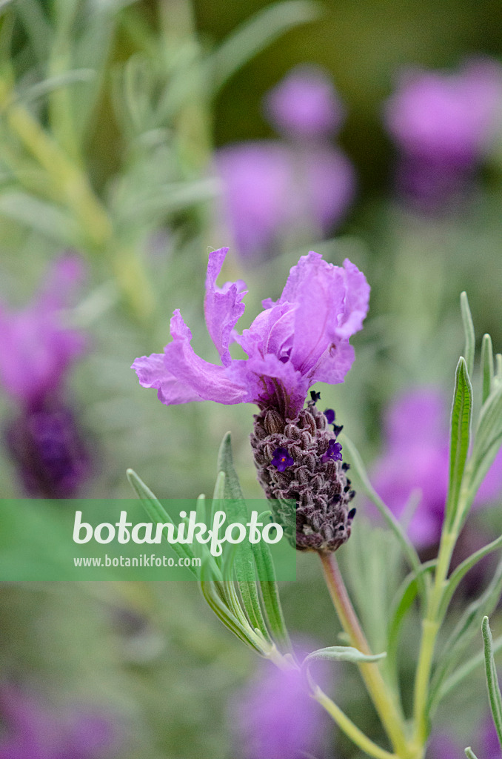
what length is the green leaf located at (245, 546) 0.027 meters
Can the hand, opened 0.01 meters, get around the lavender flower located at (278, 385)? nope
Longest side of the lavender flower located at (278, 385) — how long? 0.041 meters
